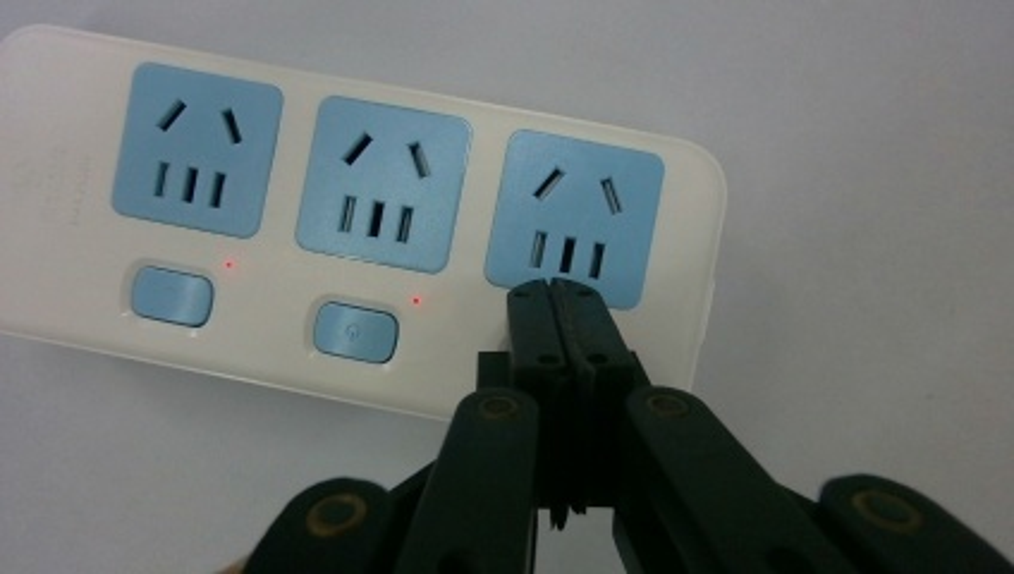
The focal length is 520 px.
(1) Is the blue switch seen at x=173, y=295 slimmer than 2.3 centimetres? Write 1 for yes and 0 for no.
Solution: 1
(2) If the power strip seen at x=276, y=223 had to go to where the blue switch seen at x=173, y=295 is, what would the move be in the camera's left/right, up/down and forward/back directions?
Solution: left 2.3 centimetres, down 1.6 centimetres and forward 0.1 centimetres
